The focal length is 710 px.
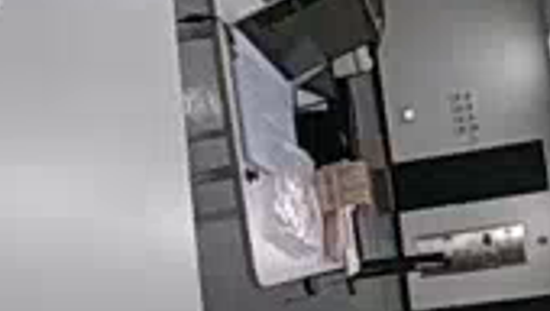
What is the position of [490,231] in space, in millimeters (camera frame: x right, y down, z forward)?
(2931, 1031, 9329)

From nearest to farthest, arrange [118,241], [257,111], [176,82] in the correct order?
1. [118,241]
2. [176,82]
3. [257,111]

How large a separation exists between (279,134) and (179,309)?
849 millimetres

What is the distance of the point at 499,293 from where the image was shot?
30.495ft

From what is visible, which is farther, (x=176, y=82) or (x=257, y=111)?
(x=257, y=111)

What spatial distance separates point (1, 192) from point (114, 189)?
126 mm

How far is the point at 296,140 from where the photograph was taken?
164.8 centimetres

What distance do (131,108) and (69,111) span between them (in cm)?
9.1

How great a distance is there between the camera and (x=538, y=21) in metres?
9.302

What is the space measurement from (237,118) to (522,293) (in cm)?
892.2

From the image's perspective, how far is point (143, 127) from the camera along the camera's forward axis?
1.931ft

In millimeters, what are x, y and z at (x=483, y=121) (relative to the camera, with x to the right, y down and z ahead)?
(2822, -453, 9417)

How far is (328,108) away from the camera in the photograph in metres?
1.644

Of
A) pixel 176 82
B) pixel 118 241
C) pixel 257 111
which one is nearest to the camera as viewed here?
pixel 118 241

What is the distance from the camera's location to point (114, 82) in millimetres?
557

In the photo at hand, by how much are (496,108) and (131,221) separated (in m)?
9.398

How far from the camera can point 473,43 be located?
9.498 metres

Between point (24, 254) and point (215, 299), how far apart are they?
283.0cm

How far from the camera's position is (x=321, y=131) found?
166.7 cm

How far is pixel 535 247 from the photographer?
9198 millimetres

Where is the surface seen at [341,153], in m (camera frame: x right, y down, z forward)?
(0.164, -0.002, 1.721)
